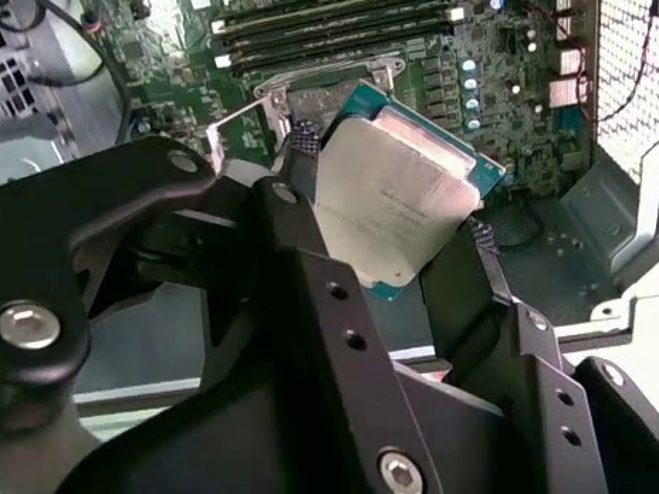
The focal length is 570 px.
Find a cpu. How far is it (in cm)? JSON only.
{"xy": [392, 198], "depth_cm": 14.5}
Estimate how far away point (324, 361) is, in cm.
7.2
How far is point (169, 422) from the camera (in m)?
0.063
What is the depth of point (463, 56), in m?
0.366
